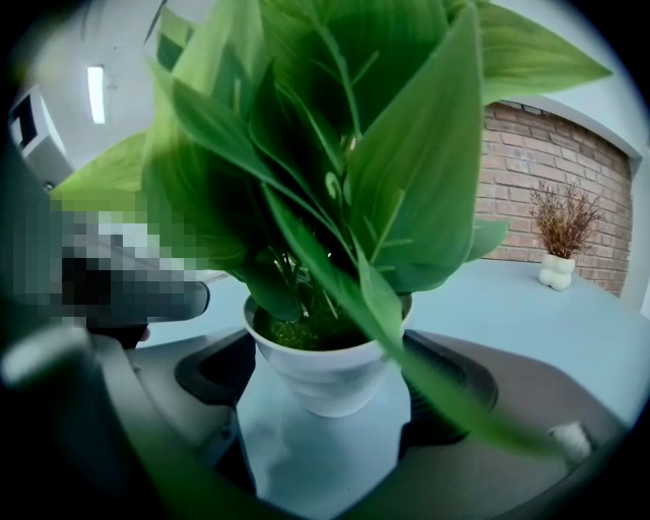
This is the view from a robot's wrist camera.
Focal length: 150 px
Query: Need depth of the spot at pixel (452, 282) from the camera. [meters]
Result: The spot at pixel (452, 282) sits 0.287 m from the camera.
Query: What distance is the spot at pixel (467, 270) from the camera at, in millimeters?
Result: The spot at pixel (467, 270) is at a depth of 344 mm.
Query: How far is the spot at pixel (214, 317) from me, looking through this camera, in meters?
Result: Seen from the camera, the spot at pixel (214, 317) lies at a depth of 0.221 m.
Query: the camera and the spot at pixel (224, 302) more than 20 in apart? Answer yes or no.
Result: no
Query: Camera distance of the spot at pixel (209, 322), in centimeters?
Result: The spot at pixel (209, 322) has a depth from the camera of 20.7 cm.
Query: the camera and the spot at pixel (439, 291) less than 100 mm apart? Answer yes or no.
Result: no
